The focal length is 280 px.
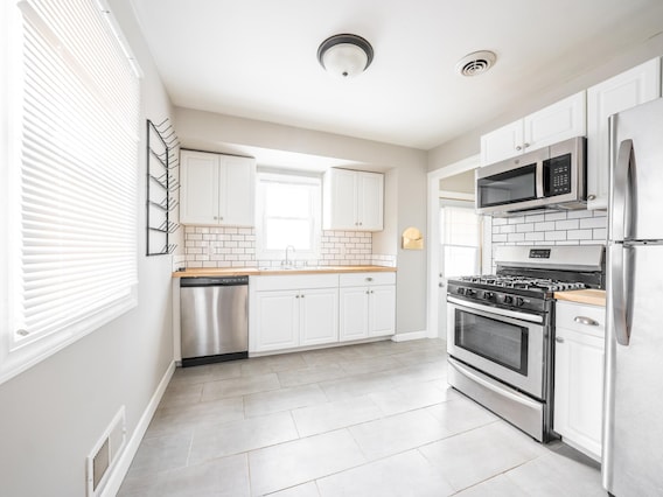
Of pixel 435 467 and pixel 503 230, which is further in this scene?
pixel 503 230

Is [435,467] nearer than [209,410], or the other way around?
[435,467]

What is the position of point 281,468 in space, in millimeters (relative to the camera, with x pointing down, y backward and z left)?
(1179, -1497, 265)

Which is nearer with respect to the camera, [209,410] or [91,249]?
[91,249]

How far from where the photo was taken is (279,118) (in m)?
2.90

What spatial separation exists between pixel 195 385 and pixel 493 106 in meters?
3.70

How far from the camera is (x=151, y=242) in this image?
6.41ft

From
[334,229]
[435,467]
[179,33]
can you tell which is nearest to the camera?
[435,467]

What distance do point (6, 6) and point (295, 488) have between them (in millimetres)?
2022

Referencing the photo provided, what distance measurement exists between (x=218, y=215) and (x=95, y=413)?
7.19ft

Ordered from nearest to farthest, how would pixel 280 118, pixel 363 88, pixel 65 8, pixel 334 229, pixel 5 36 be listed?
pixel 5 36 → pixel 65 8 → pixel 363 88 → pixel 280 118 → pixel 334 229

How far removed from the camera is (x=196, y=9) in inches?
63.9

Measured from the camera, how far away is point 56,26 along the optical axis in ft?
3.05

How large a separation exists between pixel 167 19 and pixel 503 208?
269 cm

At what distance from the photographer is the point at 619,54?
1.87 metres

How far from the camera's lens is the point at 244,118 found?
9.52 ft

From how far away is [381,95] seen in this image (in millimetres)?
2467

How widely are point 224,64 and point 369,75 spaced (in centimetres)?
111

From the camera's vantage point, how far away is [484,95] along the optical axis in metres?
2.44

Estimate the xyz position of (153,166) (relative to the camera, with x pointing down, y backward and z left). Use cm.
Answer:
(-60, -204, 129)

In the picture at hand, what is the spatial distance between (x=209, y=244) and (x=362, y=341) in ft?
7.25

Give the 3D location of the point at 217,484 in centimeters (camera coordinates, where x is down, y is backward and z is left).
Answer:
(117, -139, 56)

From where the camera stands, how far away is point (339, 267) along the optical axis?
3581mm
